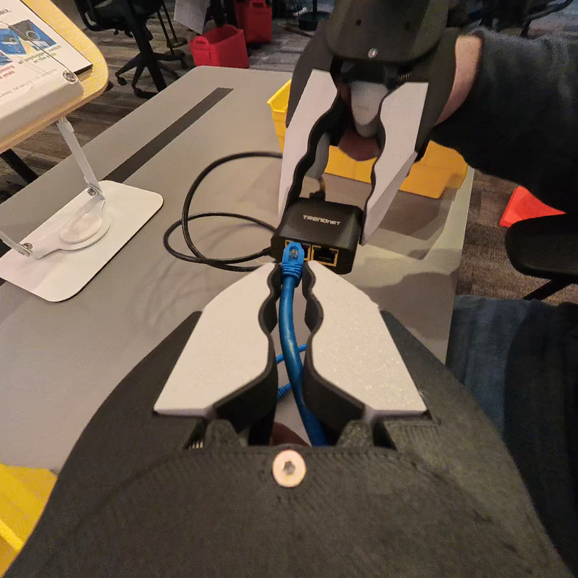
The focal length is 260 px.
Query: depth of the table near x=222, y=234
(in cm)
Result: 39 cm
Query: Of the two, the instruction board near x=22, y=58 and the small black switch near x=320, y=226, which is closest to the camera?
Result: The small black switch
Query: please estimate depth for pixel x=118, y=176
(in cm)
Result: 50 cm
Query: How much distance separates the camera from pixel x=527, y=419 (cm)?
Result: 23 cm
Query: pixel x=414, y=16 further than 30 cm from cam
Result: No
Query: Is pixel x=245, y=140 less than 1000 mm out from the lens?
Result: Yes
